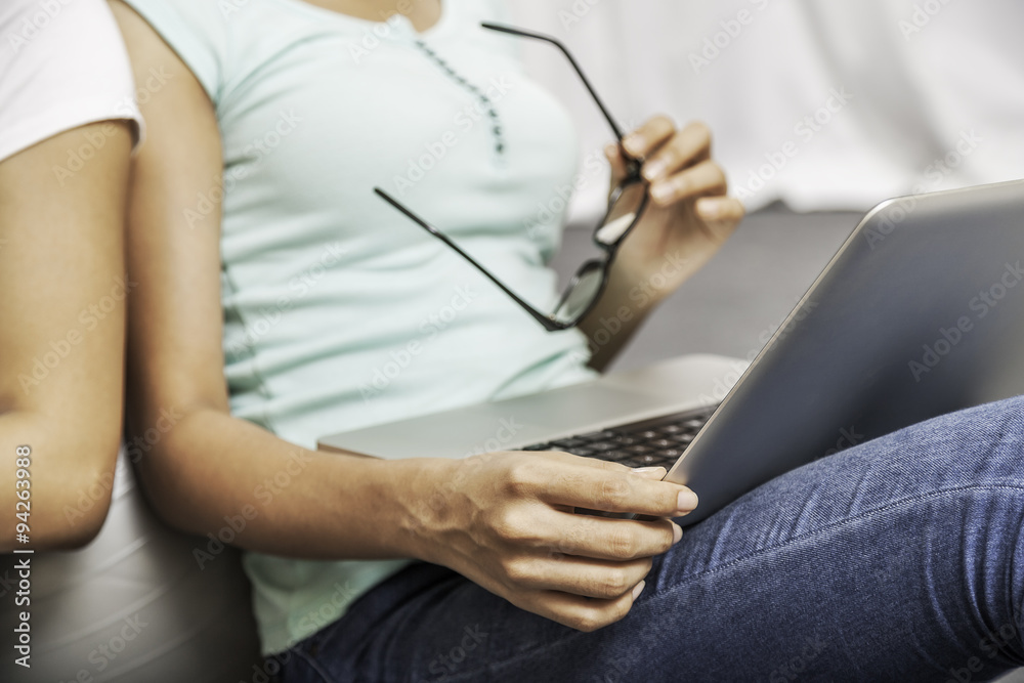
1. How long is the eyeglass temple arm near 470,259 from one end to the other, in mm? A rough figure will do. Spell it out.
One hundred thirty millimetres
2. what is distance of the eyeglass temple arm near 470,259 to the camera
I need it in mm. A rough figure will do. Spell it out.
Seven hundred twenty-eight millimetres
